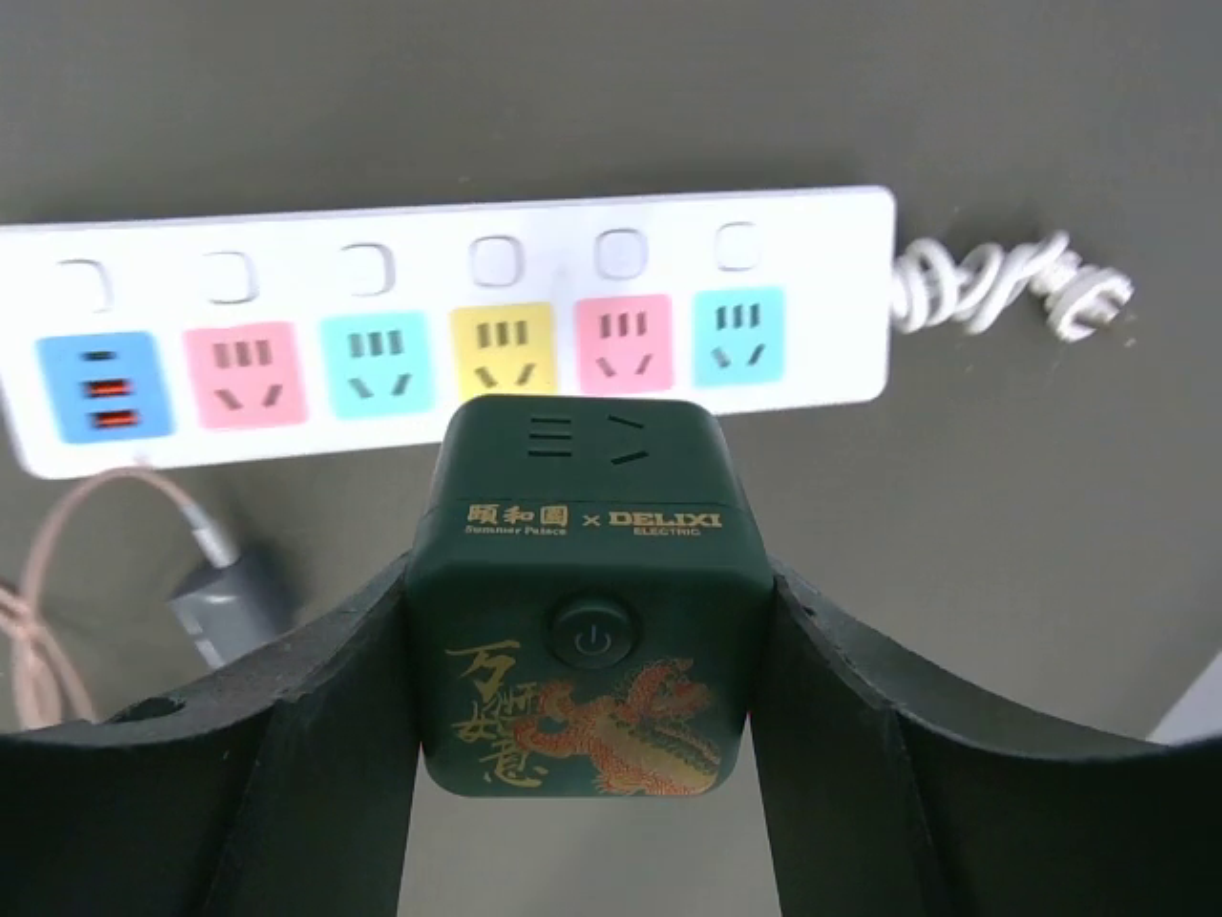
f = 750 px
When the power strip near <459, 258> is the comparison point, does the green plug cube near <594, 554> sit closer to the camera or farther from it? closer
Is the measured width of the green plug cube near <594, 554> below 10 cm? yep
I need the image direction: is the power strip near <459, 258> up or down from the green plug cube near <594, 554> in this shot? up
